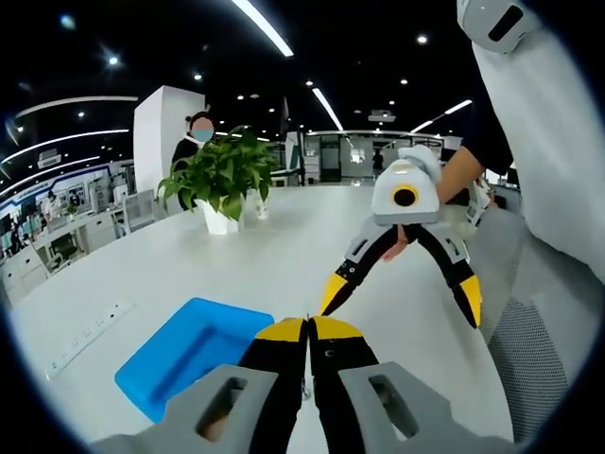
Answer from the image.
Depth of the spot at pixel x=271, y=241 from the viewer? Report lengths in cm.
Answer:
54.0 cm
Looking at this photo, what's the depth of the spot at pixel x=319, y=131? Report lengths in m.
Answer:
5.154 m
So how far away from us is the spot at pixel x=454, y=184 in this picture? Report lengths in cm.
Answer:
24.4 cm
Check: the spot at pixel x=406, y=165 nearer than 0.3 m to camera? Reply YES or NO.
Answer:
YES
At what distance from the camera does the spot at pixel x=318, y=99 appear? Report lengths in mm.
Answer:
3969 mm
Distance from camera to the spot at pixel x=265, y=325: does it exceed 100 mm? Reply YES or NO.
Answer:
YES
